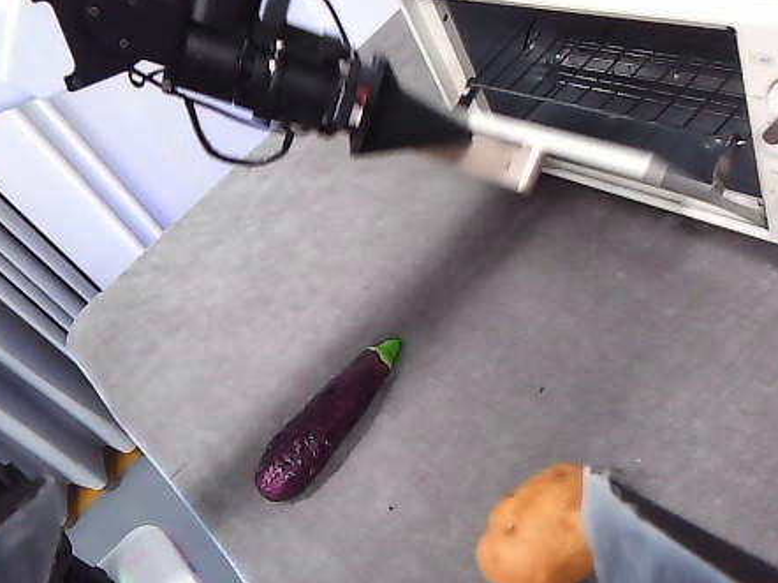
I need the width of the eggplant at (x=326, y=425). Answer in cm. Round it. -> Just about 4 cm.
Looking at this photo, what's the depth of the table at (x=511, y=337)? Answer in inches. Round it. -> 25 in from the camera.
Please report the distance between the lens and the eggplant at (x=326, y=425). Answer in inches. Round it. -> Estimated at 25 in.
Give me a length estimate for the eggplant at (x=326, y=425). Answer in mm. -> About 172 mm.
